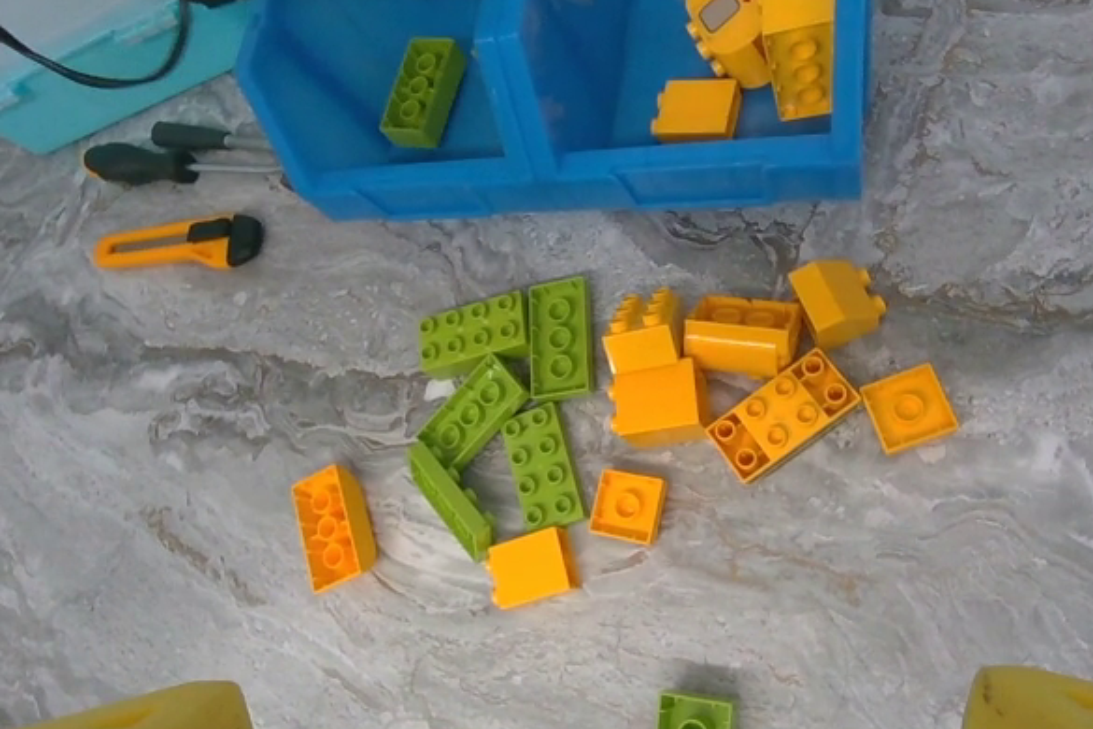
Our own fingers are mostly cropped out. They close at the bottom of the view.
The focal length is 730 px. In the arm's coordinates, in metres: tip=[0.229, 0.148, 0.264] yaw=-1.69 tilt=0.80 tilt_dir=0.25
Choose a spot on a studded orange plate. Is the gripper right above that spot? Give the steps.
Studded orange plate: at (785, 414)
Spot straight below the gripper: (809, 667)
Offset right in the image ≈ 0.002 m
Offset up in the image ≈ 0.109 m
Image right, in the arm's axes = (cos(yaw), sin(yaw)) = (cos(-1.69), sin(-1.69)) = (-0.119, -0.993)
Image up, in the arm's axes = (-sin(yaw), cos(yaw)) = (0.993, -0.119)
Move = offset right · image right + offset up · image up = 0.002 · (-0.119, -0.993) + 0.109 · (0.993, -0.119) = (0.108, -0.015) m
Target = tip + move = (0.229, 0.148) + (0.108, -0.015) = (0.337, 0.133) m
Distance to move = √(0.108² + (-0.015)²) = 0.109 m
Lined up (within 0.02 m)? 0.109 ≥ 0.02, so no
